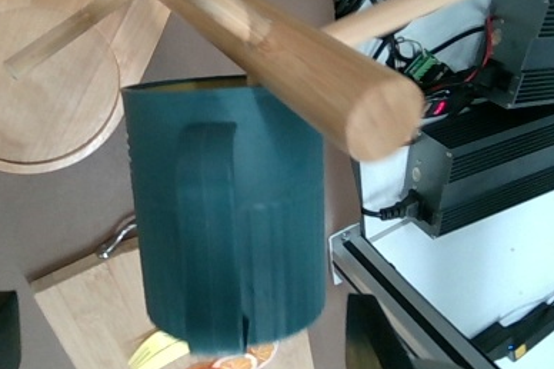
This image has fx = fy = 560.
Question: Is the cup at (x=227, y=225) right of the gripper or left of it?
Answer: right

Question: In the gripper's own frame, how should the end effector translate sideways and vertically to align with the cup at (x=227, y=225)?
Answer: right 1.4 cm and up 2.3 cm

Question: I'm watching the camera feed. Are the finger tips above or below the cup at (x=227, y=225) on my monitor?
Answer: below

